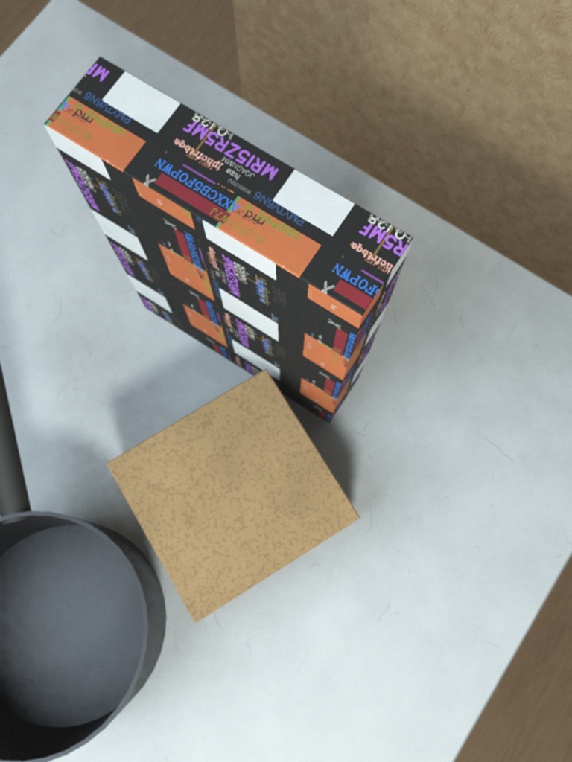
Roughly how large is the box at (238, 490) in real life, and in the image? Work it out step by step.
Actual size ≈ 14.2 cm
Opposite edges: (150, 543), (314, 445)
Size in pixels = √((314 - 150)² + (543 - 445)²) = 191 px
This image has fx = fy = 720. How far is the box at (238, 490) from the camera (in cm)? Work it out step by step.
Depth = focal length · actual size / size in pixels = 720 · 14.2 / 191 = 53.5 cm
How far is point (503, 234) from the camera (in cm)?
119.1
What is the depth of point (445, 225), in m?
0.685
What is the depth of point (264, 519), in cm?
53.6
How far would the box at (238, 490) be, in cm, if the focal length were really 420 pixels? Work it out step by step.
Depth = focal length · actual size / size in pixels = 420 · 14.2 / 191 = 31.2 cm
